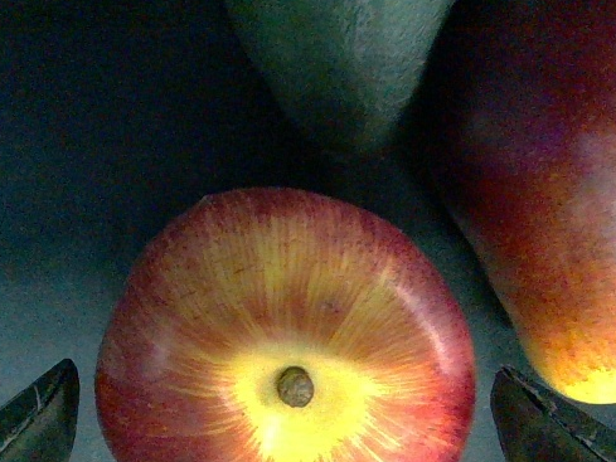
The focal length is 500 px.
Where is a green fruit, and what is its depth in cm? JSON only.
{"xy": [344, 37], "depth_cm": 10.3}
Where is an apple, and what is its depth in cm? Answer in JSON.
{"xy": [286, 377], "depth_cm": 8.8}
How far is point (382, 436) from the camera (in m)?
0.088
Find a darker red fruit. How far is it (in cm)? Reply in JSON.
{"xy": [546, 188], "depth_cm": 10.9}
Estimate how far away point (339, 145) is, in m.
0.120
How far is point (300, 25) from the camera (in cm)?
10.5
